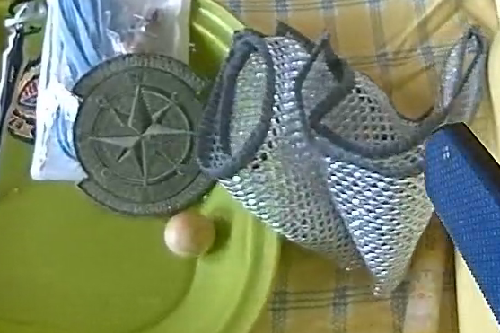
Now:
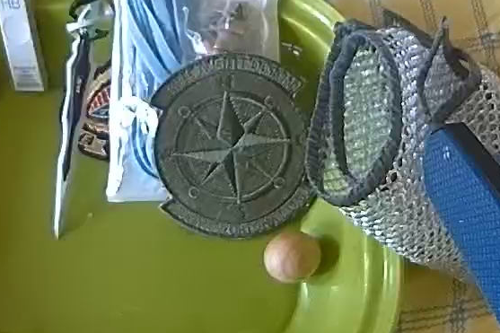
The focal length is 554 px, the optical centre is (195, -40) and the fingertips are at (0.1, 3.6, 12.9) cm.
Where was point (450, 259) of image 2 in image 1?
[321, 240]
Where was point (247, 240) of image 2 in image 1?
[151, 218]
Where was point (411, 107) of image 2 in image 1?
[286, 102]
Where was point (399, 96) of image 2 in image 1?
[275, 91]
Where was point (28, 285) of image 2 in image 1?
out of view
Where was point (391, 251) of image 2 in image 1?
[271, 230]
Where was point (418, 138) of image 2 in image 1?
[289, 128]
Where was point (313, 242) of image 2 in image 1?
[208, 222]
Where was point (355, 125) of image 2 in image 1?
[241, 117]
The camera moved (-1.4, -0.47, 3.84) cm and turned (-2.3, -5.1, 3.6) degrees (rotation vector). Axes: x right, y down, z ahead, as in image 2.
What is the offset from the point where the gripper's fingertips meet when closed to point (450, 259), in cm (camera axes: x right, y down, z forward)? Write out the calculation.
In image 1: (321, 240)
Lens distortion: too large to triangulate
Estimated depth ≈ 15.9 cm
Right of the camera ≈ 9.0 cm
Down from the camera ≈ 10.5 cm
From the fingertips = (right, down, depth) - fingertips = (9.0, 10.5, 15.9) - (0.1, 3.6, 12.9) = (8.9, 6.9, 3.0) cm
Between the fingers? no
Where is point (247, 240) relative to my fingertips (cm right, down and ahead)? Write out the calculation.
In image 1: (151, 218)
Lens distortion: too large to triangulate
Estimated depth ≈ 22.6 cm
Right of the camera ≈ 2.4 cm
Down from the camera ≈ 12.6 cm
From the fingertips = (right, down, depth) - fingertips = (2.4, 12.6, 22.6) - (0.1, 3.6, 12.9) = (2.3, 9.0, 9.7) cm
Between the fingers? no
